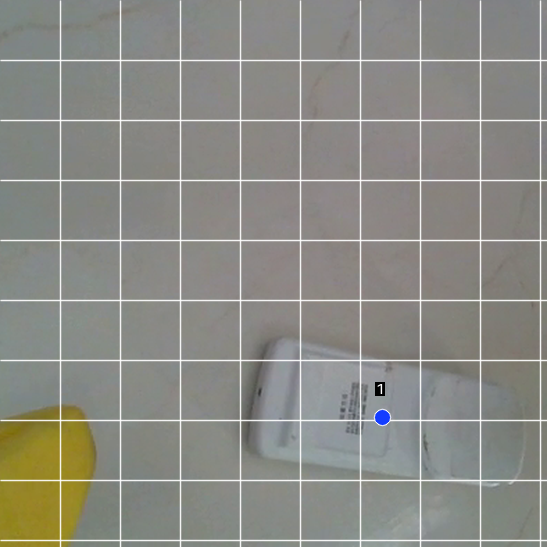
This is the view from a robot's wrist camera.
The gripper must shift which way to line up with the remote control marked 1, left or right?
Right.

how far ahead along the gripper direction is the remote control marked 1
Around 13.6cm.

